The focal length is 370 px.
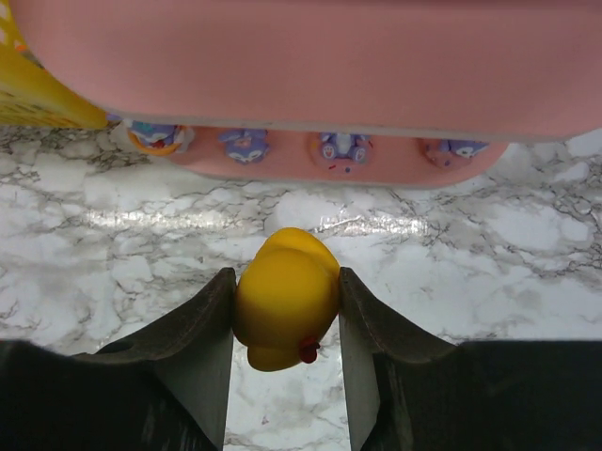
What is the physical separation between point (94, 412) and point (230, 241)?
0.35 meters

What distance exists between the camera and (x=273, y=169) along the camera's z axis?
1.216ft

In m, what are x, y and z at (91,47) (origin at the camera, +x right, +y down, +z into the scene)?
(-0.118, -0.100, 0.203)

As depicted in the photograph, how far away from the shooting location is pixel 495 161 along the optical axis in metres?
0.37

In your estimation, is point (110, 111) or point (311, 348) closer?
point (311, 348)

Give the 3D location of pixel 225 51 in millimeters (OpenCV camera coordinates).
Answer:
(-44, -99, 205)

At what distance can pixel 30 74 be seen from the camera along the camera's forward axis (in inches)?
10.15

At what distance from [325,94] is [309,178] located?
6.66 inches

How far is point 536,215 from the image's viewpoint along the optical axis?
40.1 cm

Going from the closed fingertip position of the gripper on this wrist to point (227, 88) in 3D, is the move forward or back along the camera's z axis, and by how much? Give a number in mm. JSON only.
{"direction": "forward", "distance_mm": 55}

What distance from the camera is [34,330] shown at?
38.9 cm

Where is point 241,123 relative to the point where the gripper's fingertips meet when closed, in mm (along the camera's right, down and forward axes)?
(-30, -79, 63)

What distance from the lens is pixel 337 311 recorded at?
133mm

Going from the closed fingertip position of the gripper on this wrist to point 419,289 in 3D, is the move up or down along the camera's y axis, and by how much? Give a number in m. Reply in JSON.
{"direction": "down", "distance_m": 0.047}

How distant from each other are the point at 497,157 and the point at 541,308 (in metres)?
0.17

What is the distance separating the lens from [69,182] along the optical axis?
39.6 cm

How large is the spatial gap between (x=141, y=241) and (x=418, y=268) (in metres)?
0.30

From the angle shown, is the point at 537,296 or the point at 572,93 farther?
the point at 537,296

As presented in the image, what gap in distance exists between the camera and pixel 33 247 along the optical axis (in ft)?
1.29

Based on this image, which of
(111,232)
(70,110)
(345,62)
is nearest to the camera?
(345,62)

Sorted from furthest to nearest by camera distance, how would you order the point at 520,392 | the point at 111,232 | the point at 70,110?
1. the point at 111,232
2. the point at 70,110
3. the point at 520,392

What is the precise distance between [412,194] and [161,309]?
0.30 meters

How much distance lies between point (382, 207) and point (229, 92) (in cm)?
23.9

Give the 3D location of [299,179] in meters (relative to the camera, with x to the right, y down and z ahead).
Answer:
(-0.004, -0.048, 0.375)

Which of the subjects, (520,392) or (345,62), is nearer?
(520,392)

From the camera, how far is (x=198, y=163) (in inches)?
14.55

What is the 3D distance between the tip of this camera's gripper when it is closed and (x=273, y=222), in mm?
251
